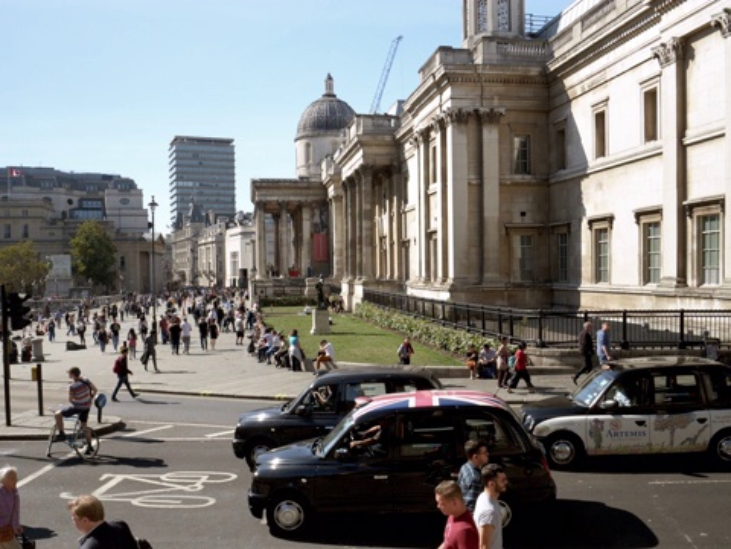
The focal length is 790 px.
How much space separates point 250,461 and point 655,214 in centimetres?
2247

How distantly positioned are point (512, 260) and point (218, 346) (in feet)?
50.8

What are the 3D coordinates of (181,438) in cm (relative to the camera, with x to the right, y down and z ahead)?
(-394, 352, 1698)

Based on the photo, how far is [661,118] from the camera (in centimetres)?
2995

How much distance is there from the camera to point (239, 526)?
1051cm

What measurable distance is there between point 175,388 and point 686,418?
1678 centimetres

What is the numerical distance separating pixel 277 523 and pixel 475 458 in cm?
328

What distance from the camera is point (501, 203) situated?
130 feet

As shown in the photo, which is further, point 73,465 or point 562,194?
point 562,194

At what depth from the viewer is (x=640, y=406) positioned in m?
13.0

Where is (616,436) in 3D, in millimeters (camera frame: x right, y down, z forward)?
(4077, 2640, 12955)

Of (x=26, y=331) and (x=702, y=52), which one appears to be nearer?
(x=702, y=52)

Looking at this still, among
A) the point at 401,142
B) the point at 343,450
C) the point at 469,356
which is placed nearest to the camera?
the point at 343,450

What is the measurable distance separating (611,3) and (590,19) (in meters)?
1.83

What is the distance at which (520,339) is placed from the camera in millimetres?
25679

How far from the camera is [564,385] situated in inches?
886

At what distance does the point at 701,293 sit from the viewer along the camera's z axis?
26214 millimetres

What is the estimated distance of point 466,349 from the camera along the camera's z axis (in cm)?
2791

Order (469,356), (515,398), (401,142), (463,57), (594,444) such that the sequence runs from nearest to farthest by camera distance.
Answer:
(594,444)
(515,398)
(469,356)
(463,57)
(401,142)

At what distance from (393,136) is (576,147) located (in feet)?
70.9

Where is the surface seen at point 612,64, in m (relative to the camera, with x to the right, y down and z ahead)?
(10.47, -8.86, 33.68)

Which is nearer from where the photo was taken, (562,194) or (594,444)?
(594,444)

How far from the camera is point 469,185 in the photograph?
38916mm
